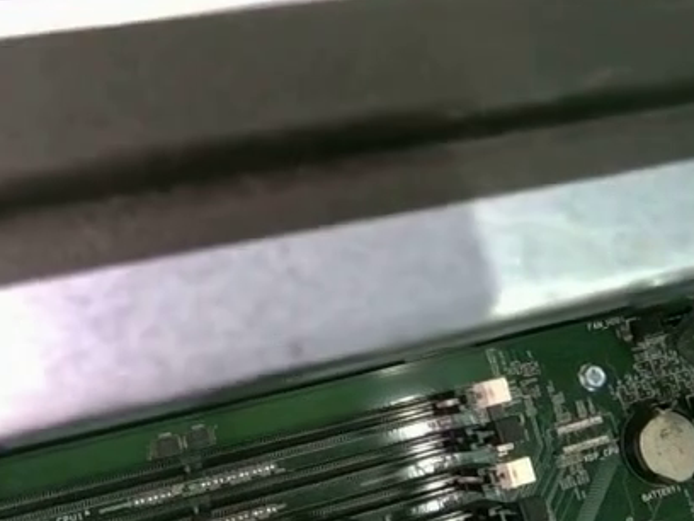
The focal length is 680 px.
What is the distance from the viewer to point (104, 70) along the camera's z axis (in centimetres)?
3.0

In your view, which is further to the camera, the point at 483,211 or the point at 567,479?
the point at 567,479

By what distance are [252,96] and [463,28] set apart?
0.041 feet

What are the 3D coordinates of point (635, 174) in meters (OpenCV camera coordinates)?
(0.016, -0.005, 0.039)

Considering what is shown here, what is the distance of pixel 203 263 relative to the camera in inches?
1.23

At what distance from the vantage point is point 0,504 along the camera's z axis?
153 mm

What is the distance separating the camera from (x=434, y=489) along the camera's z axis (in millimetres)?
179

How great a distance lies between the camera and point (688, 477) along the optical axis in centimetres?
19.5

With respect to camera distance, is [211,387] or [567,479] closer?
[211,387]

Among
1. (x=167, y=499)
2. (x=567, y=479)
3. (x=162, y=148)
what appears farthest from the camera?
(x=567, y=479)

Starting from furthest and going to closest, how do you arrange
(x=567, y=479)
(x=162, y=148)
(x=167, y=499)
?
(x=567, y=479), (x=167, y=499), (x=162, y=148)

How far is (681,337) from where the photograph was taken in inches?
8.49

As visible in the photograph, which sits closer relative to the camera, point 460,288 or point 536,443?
point 460,288

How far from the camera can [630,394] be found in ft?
0.675

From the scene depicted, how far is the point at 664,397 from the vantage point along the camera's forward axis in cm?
20.9

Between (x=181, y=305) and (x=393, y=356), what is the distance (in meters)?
0.011

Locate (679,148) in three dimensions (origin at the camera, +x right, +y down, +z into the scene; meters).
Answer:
(0.019, -0.006, 0.040)

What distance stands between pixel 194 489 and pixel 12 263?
0.496ft

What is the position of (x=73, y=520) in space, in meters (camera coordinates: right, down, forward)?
(-0.067, 0.064, 0.157)

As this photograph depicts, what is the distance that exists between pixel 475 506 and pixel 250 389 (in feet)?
0.534

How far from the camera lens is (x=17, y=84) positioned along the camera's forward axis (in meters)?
0.029

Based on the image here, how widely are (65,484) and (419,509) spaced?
0.092 m
